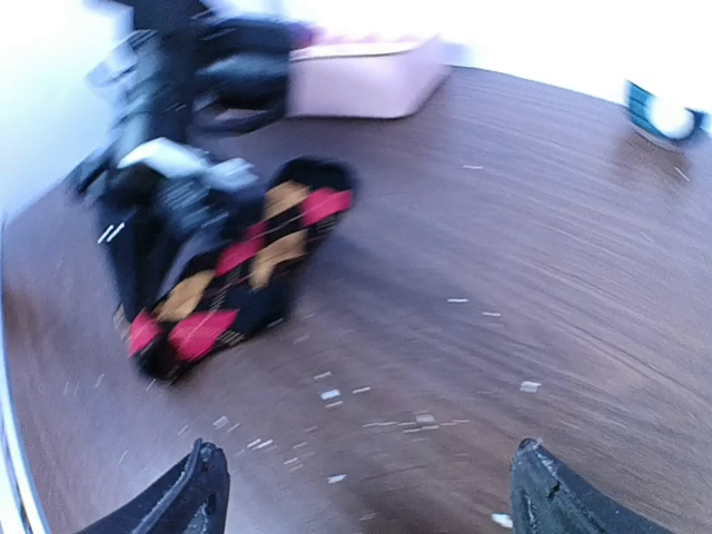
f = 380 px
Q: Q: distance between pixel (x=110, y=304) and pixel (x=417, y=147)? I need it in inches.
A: I get 12.0 inches.
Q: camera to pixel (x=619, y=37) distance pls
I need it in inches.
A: Close to 14.4 inches.
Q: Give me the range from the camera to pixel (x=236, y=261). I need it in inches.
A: About 9.4 inches.
